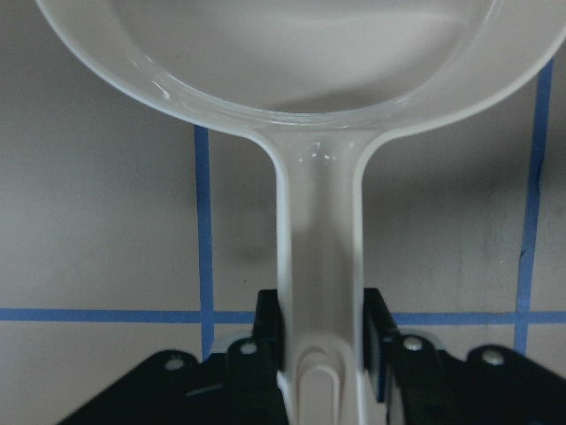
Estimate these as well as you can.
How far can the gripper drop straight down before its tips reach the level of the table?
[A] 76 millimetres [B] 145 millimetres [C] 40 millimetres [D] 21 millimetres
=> B
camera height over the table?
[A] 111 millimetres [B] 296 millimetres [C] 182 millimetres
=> B
